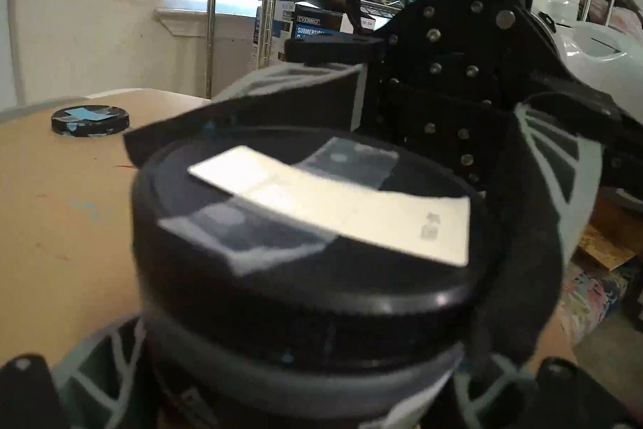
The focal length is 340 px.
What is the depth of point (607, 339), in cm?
124.6
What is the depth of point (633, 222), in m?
1.34
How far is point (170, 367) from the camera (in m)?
0.06
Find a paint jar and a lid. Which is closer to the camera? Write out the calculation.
Paint jar: pixel (300, 342), depth ≈ 4.8 cm
Lid: pixel (77, 121), depth ≈ 28.9 cm
Compare the depths: 4.8 < 28.9
Answer: paint jar
